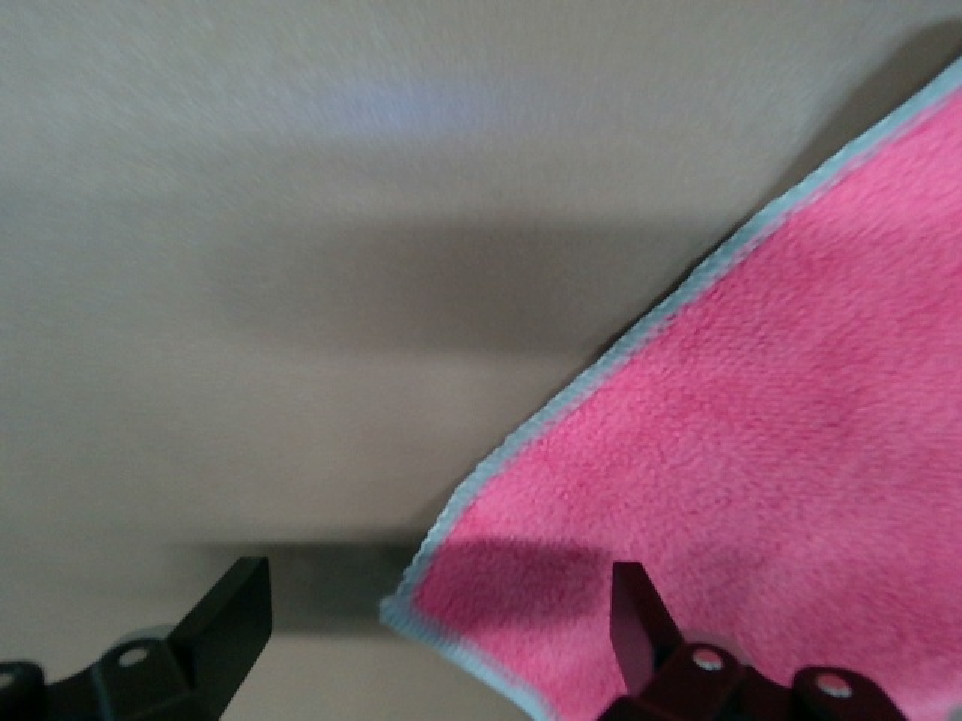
According to the wrist camera, the towel at column 759, row 446 sits relative to the claw's center line at 4.2 cm up.
Laterally, the towel at column 759, row 446 lies away from the gripper tips by 7.8 cm to the right.
Along the camera's viewing axis, the towel at column 759, row 446 is 14.1 cm out.
